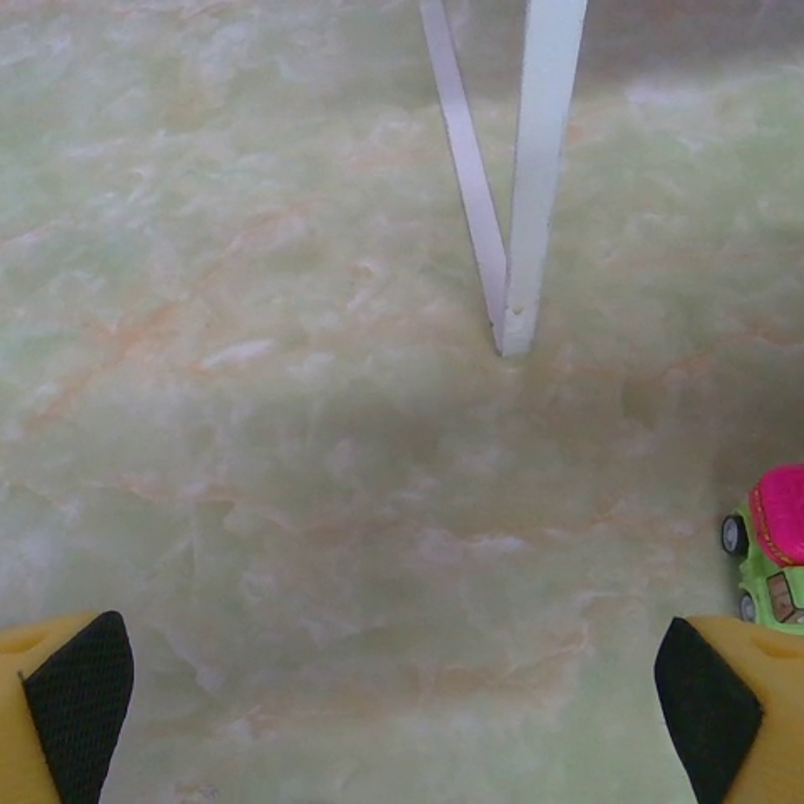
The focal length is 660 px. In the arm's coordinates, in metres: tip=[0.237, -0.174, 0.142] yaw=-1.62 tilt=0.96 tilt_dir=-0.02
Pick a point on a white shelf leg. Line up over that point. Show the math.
White shelf leg: at (541, 168)
Going straight down, the gripper lands at: (418, 669)
Offset right in the image ≈ 0.034 m
Offset up in the image ≈ 0.109 m
Image right, in the arm's axes = (cos(yaw), sin(yaw)) = (cos(-1.62), sin(-1.62)) = (-0.049, -0.999)
Image up, in the arm's axes = (-sin(yaw), cos(yaw)) = (0.999, -0.049)
Move = offset right · image right + offset up · image up = 0.034 · (-0.049, -0.999) + 0.109 · (0.999, -0.049) = (0.107, -0.039) m
New position = tip + move = (0.237, -0.174) + (0.107, -0.039) = (0.344, -0.213) m
Distance to move = √(0.107² + (-0.039)²) = 0.114 m
Lined up to begin with (within 0.02 m)? 0.114 ≥ 0.02, so no
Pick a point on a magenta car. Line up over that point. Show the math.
Magenta car: at (801, 545)
Going straight down, the gripper lands at: (418, 669)
Offset right in the image ≈ 0.109 m
Offset up in the image ≈ 0.030 m
Image right, in the arm's axes = (cos(yaw), sin(yaw)) = (cos(-1.62), sin(-1.62)) = (-0.049, -0.999)
Image up, in the arm's axes = (-sin(yaw), cos(yaw)) = (0.999, -0.049)
Move = offset right · image right + offset up · image up = 0.109 · (-0.049, -0.999) + 0.030 · (0.999, -0.049) = (0.025, -0.110) m
New position = tip + move = (0.237, -0.174) + (0.025, -0.110) = (0.262, -0.284) m
Distance to move = √(0.025² + (-0.110)²) = 0.113 m
Lined up to begin with (within 0.02 m)? 0.113 ≥ 0.02, so no
